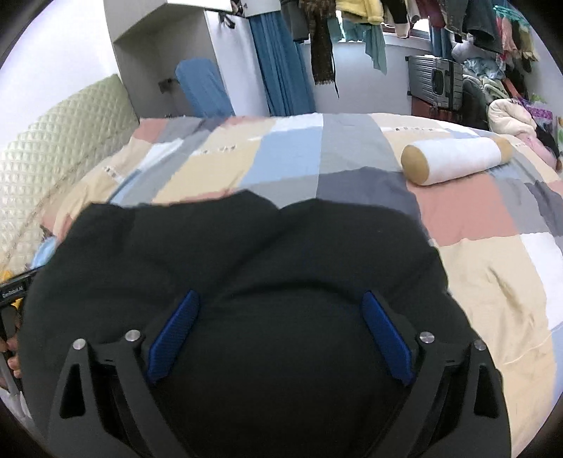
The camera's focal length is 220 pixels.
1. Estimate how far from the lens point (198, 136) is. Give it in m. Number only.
0.733
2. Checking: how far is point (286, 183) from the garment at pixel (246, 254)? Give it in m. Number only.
0.295
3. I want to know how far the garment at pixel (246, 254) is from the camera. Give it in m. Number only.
0.123
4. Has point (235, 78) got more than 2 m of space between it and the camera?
No
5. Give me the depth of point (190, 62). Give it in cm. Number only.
77.5
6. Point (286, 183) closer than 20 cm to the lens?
No
